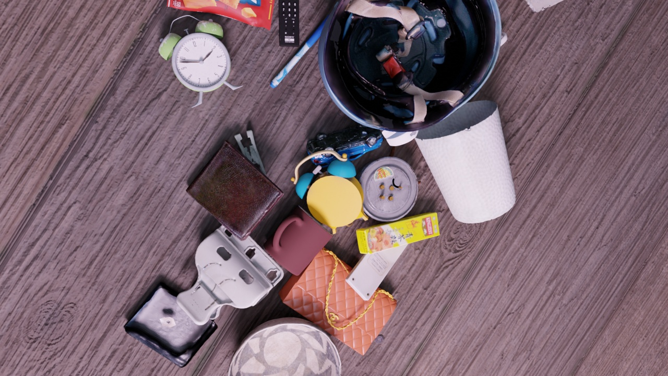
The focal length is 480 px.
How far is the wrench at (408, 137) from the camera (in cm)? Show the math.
Opposite edges: (386, 140), (507, 40)
Actual span parallel to the image plane ≈ 25.3 cm
Apparent span = sqrt((507 - 386)^2 + (140 - 40)^2) = 157 px
Depth = focal length * actual span / apparent span = 480 * 25.3 / 157 = 77.4 cm
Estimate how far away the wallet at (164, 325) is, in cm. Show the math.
Opposite edges: (142, 304), (199, 349)
Actual span parallel to the image plane ≈ 11.3 cm
Apparent span = sqrt((199 - 142)^2 + (349 - 304)^2) = 73 px
Depth = focal length * actual span / apparent span = 480 * 11.3 / 73 = 74.3 cm
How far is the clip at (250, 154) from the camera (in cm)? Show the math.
Opposite edges: (250, 130), (264, 174)
Actual span parallel to the image plane ≈ 7.2 cm
Apparent span = sqrt((264 - 250)^2 + (174 - 130)^2) = 46 px
Depth = focal length * actual span / apparent span = 480 * 7.2 / 46 = 75.1 cm
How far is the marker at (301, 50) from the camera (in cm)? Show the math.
Opposite edges: (327, 19), (270, 86)
Actual span parallel to the image plane ≈ 13.5 cm
Apparent span = sqrt((327 - 270)^2 + (86 - 19)^2) = 88 px
Depth = focal length * actual span / apparent span = 480 * 13.5 / 88 = 73.6 cm
